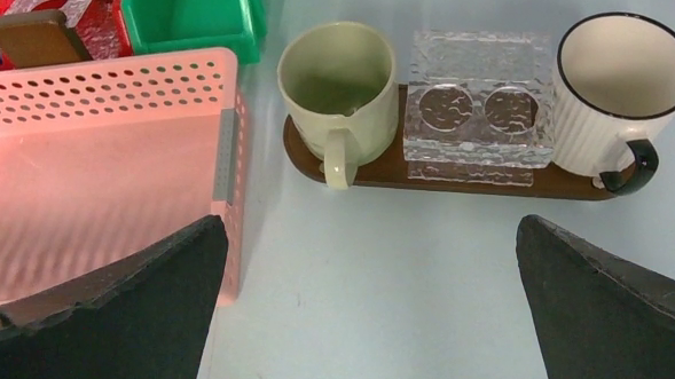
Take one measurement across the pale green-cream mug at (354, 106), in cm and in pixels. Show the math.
Physical span ≈ 11.1 cm
Edges: (310, 30), (382, 154)
Span in the image = √((382 - 310)² + (154 - 30)²) = 143 px
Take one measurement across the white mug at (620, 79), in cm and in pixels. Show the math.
Physical span ≈ 11.9 cm
Edges: (576, 174), (649, 19)
Span in the image = √((649 - 576)² + (174 - 19)²) = 171 px
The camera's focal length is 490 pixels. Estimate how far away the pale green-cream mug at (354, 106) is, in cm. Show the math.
Distance = focal length · physical span / span in the image = 490 · 11.1 / 143 = 38.0 cm
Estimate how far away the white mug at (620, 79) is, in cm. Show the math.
Distance = focal length · physical span / span in the image = 490 · 11.9 / 171 = 34.1 cm
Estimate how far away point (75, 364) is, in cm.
7.4
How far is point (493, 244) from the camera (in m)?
0.401
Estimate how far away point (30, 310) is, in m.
0.077
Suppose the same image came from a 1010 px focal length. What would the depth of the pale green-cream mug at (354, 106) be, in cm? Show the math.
Distance = focal length · physical span / span in the image = 1010 · 11.1 / 143 = 78.4 cm
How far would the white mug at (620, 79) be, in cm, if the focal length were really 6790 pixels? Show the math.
Distance = focal length · physical span / span in the image = 6790 · 11.9 / 171 = 472.5 cm
